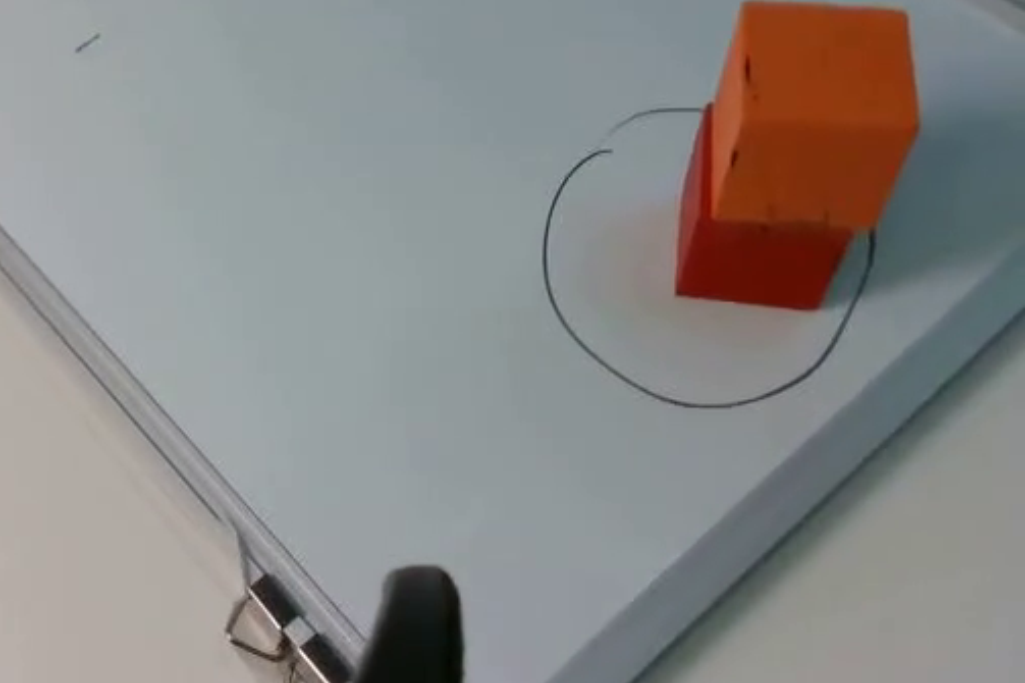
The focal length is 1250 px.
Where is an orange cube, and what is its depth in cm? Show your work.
Position in the image: (814, 107)
Edges: (808, 222), (823, 4)
Span in pixels = √((823 − 808)² + (222 − 4)²) = 219 px
Actual span ≈ 6.8 cm
Depth = focal length × actual span / span in pixels = 1250 × 6.8 / 219 = 38.8 cm
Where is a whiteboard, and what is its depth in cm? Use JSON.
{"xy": [253, 66], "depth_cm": 54.2}
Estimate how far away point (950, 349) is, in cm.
43.8
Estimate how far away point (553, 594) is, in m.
0.40
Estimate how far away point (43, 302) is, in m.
0.48
